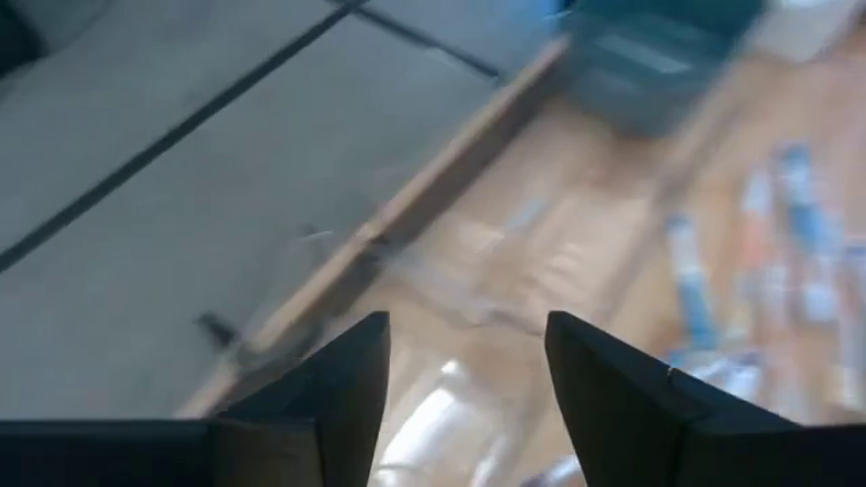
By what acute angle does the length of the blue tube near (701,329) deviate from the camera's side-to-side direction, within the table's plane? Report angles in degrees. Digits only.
84

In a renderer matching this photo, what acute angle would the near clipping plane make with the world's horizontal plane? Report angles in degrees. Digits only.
30

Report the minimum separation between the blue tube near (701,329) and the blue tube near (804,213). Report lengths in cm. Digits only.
8

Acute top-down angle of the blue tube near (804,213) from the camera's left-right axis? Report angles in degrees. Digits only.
75

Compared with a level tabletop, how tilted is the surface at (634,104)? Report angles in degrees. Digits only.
78

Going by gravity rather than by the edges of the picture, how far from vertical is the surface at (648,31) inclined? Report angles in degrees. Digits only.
83

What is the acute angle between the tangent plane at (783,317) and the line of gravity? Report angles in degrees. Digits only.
90

